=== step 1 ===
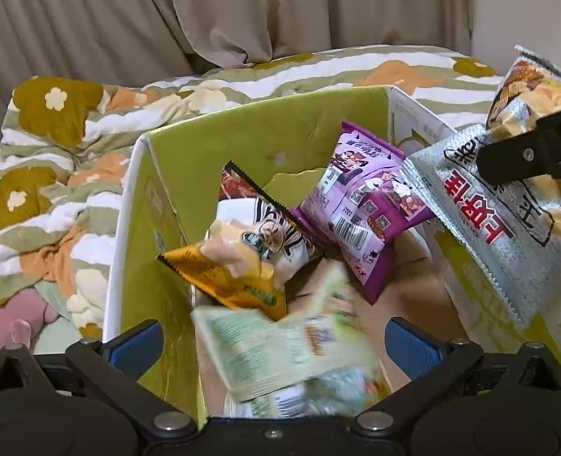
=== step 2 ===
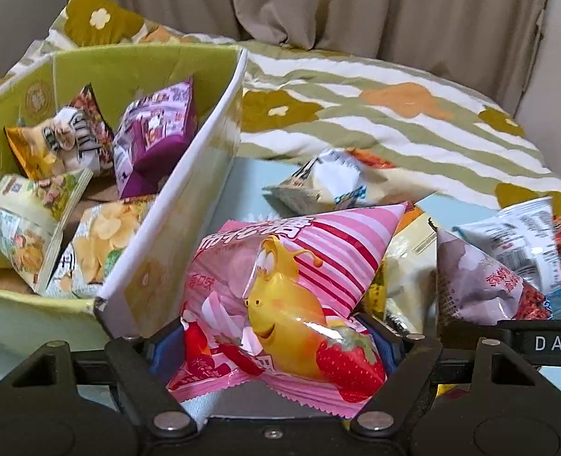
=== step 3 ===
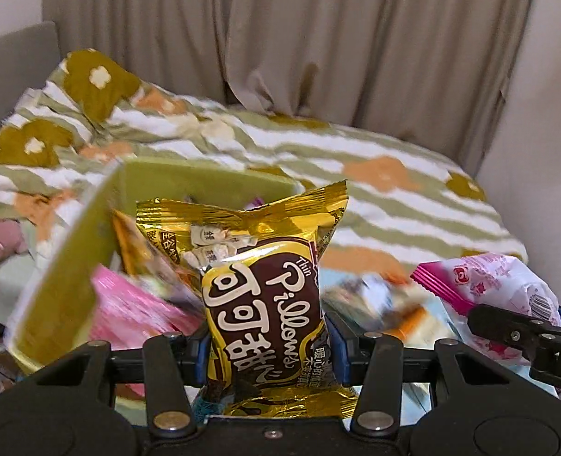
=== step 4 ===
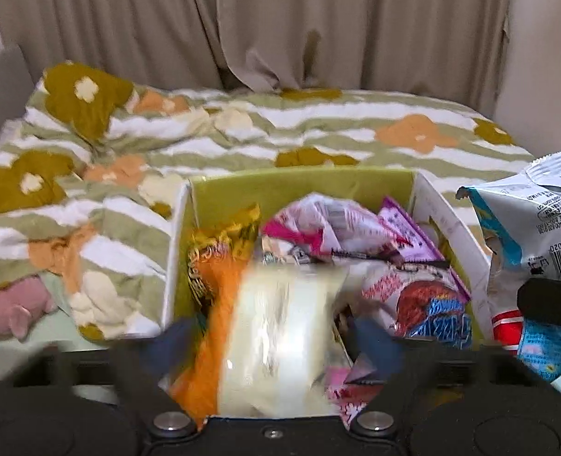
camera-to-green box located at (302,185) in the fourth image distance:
34 cm
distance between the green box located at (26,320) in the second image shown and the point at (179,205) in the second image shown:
10 cm
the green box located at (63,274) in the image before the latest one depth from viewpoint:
29 cm
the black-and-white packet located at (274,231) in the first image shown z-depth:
25 cm
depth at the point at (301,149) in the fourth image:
94 cm
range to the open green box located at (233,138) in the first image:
31 cm
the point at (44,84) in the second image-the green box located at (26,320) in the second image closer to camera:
the green box located at (26,320) in the second image
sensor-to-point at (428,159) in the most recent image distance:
92 cm
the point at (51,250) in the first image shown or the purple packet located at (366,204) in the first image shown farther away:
the point at (51,250) in the first image shown
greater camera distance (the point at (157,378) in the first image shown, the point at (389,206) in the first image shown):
the point at (389,206) in the first image shown
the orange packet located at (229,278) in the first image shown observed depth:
24 cm
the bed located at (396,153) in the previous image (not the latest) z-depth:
123 cm
